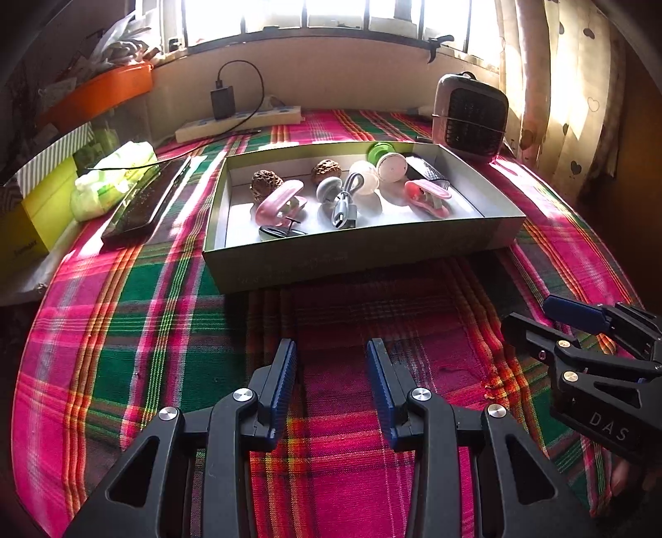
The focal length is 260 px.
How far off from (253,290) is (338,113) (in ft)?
1.632

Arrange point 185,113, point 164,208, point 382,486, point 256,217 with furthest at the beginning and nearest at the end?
point 185,113 > point 164,208 > point 256,217 > point 382,486

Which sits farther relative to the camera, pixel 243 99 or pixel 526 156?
pixel 243 99

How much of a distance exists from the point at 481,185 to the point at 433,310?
153 mm

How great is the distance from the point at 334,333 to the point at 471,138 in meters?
0.351

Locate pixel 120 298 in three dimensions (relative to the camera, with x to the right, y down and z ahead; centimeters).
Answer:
(-16.3, 1.3, 14.7)

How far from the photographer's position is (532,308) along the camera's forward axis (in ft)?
0.482

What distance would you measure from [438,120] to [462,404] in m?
0.363

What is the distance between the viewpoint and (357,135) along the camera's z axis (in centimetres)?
35.8

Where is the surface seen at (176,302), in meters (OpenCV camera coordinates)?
(-0.103, 0.014, 0.148)

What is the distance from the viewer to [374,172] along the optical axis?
214 mm

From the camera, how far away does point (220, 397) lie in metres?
0.111

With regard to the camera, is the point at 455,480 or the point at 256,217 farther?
the point at 256,217

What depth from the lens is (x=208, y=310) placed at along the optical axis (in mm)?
145

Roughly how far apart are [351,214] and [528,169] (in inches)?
18.47

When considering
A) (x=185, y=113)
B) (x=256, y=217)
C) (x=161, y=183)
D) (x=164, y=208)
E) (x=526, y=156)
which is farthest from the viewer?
(x=185, y=113)

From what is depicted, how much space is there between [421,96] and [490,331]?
623 millimetres

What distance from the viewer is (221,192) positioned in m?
0.184

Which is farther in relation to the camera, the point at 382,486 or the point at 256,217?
the point at 256,217

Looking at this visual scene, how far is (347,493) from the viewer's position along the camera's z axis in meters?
0.082

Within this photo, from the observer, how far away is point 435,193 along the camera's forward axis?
0.190 m

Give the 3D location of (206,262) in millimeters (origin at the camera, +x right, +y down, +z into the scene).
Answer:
(-68, -10, 127)

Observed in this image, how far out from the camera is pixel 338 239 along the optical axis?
0.454ft
